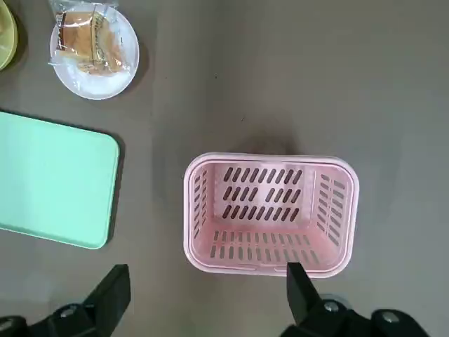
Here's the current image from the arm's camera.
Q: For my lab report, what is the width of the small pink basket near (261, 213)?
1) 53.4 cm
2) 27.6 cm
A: 2
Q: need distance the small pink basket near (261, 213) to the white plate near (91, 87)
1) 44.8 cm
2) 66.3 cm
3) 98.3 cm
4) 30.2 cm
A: 1
